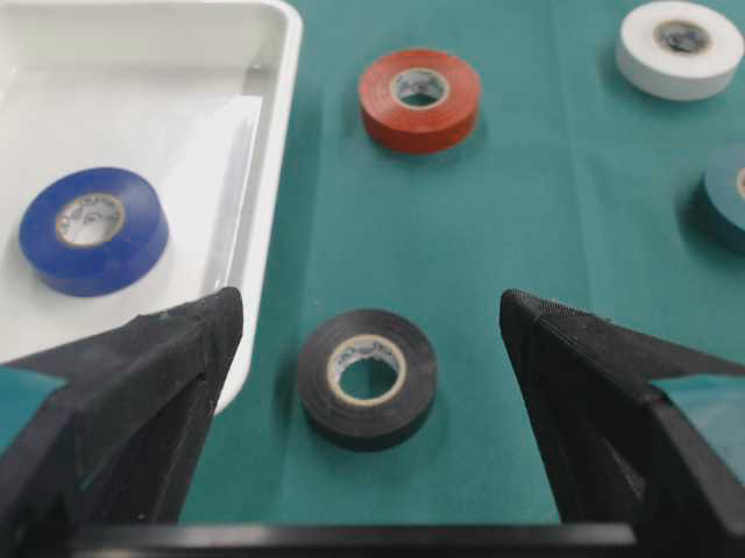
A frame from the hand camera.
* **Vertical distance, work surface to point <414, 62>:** 1.8 cm
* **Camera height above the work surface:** 33.2 cm
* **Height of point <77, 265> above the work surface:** 2.4 cm
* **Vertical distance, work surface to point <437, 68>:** 1.9 cm
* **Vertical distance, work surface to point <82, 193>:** 2.4 cm
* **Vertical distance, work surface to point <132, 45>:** 1.9 cm
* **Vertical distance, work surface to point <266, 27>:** 3.2 cm
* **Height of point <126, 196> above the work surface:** 2.4 cm
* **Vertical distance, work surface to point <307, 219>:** 0.0 cm
